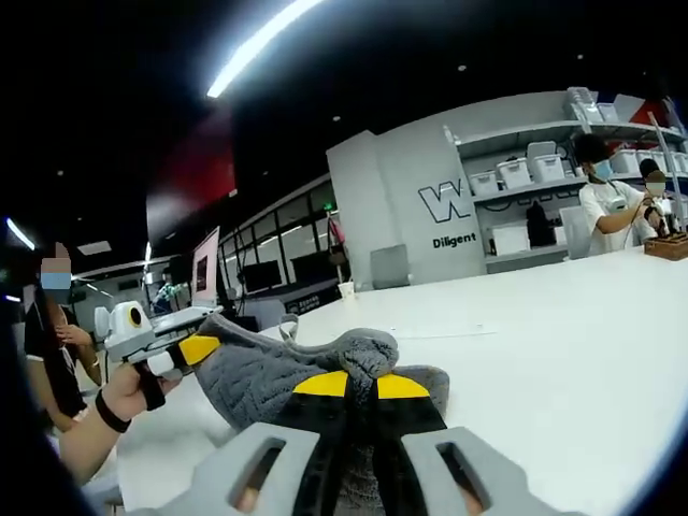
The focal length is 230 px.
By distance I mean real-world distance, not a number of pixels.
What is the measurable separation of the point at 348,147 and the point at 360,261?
153.7 cm

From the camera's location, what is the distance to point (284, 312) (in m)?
2.18

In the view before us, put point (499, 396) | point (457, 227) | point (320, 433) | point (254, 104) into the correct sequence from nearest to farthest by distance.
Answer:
point (320, 433), point (499, 396), point (254, 104), point (457, 227)

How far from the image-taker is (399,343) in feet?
1.43

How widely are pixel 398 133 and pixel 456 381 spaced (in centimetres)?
304.1

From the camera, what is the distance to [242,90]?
1405mm

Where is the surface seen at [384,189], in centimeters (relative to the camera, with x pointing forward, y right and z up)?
(259.2, 32.8, 94.1)

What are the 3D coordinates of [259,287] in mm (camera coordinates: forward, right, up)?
(2891, -1322, -260)

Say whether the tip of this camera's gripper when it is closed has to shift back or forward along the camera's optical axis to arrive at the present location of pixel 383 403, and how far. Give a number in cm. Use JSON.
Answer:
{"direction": "back", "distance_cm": 5.2}

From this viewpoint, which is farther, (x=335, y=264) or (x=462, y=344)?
(x=335, y=264)

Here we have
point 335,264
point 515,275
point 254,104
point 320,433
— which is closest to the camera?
point 320,433

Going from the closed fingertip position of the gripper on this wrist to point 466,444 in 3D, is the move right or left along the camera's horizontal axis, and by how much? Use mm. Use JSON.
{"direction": "right", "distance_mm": 21}

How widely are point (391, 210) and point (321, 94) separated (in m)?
1.58

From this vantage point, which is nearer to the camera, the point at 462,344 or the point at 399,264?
the point at 462,344

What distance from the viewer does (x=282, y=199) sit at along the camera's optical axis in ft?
14.28

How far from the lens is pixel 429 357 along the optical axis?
34.3 cm

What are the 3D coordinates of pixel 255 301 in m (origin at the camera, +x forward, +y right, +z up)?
(2.417, -1.168, -0.380)

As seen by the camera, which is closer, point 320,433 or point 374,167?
point 320,433

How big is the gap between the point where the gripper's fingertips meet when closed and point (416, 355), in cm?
27.1

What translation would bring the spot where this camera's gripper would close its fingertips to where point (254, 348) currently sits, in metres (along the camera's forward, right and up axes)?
(0.061, -0.107, -0.020)

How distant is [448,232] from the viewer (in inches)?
97.74

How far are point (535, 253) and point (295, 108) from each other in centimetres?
270.2

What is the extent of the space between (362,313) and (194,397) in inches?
22.84

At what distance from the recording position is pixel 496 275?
0.83 m

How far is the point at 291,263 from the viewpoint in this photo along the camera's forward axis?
13.150 ft

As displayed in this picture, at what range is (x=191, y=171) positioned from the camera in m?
0.55

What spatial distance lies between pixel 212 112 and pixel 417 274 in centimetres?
263.3
